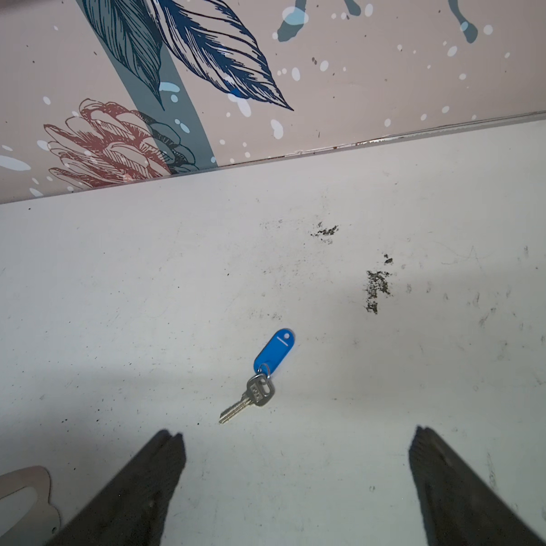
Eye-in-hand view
Prompt: If the gripper moves 2.8 inches in the direction it points, is it still short of the blue-tagged key at (x=261, y=373), or not? Write 1 for yes and 0 for no.
Response: 1

Prompt: Right or left: which way to slide the gripper toward the blue-tagged key at (x=261, y=373)? Reply in plain English.
Response: My answer: left.

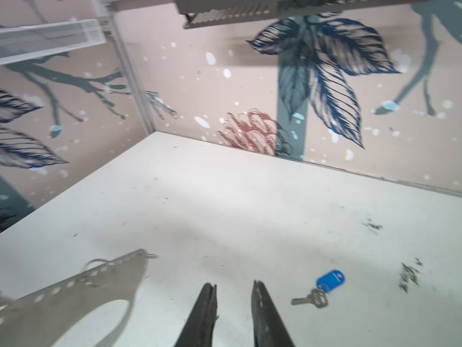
Prompt: If the gripper moves 11 inches in the direction it points, is it still short of the blue-tagged key, or not? Write 1 for yes and 0 for no.
Response: 0

Prompt: Right or left: which way to slide the gripper toward the blue-tagged key? Reply in plain English.
Response: My answer: right.

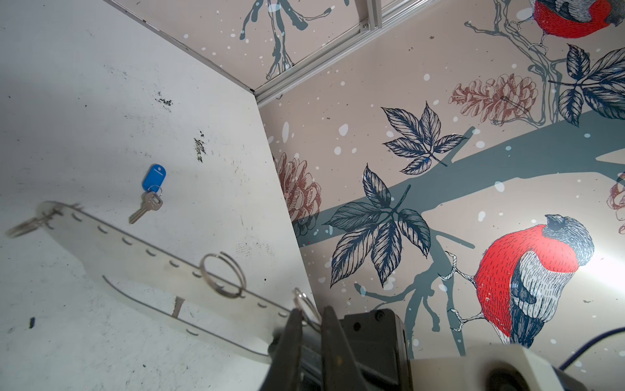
Prompt: If the gripper moves 4.1 inches in the direction it points, is it still short of the blue-tagged key at (x=149, y=199), or not? Write 1 for yes and 0 for no.
Response: 1

Prompt: Right or left: which way to slide the gripper toward the blue-tagged key at (x=149, y=199)? Reply in plain English.
Response: My answer: left.

